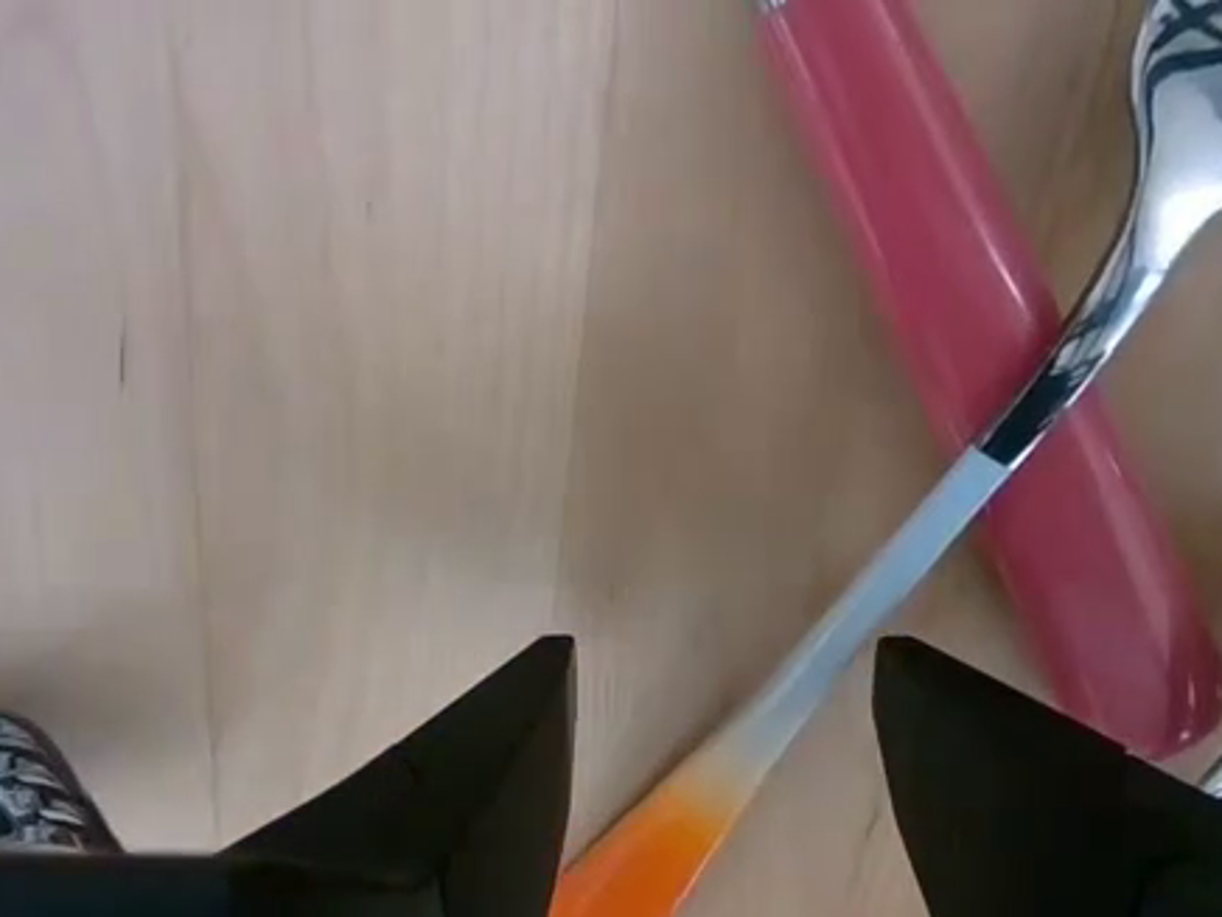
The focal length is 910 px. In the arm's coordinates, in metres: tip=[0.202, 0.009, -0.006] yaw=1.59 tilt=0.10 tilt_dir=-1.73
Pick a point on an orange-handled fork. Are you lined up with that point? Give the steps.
Orange-handled fork: pixel (859, 632)
Spot straight below the gripper: (724, 638)
Error right in the image: about 0.016 m
Error up in the image: about 0.004 m
Image right, in the arm's axes = (cos(yaw), sin(yaw)) = (cos(1.59), sin(1.59)) = (-0.019, 1.000)
Image up, in the arm's axes = (-sin(yaw), cos(yaw)) = (-1.000, -0.019)
Move = error right * image right + error up * image up = 0.016 * (-0.019, 1.000) + 0.004 * (-1.000, -0.019) = (-0.004, 0.016) m
Target = tip + move = (0.202, 0.009) + (-0.004, 0.016) = (0.198, 0.025) m
Length of the move = sqrt((-0.004)^2 + 0.016^2) = 0.016 m
Lined up (within 0.02 m)? 0.016 < 0.02, so yes
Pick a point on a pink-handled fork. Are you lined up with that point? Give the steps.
Pink-handled fork: pixel (999, 394)
Spot straight below the gripper: (724, 638)
Error right in the image: about 0.028 m
Error up in the image: about 0.034 m
Image right, in the arm's axes = (cos(yaw), sin(yaw)) = (cos(1.59), sin(1.59)) = (-0.019, 1.000)
Image up, in the arm's axes = (-sin(yaw), cos(yaw)) = (-1.000, -0.019)
Move = error right * image right + error up * image up = 0.028 * (-0.019, 1.000) + 0.034 * (-1.000, -0.019) = (-0.035, 0.027) m
Target = tip + move = (0.202, 0.009) + (-0.035, 0.027) = (0.167, 0.036) m
Length of the move = sqrt((-0.035)^2 + 0.027^2) = 0.044 m
Lined up (within 0.02 m)? 0.044 >= 0.02, so no
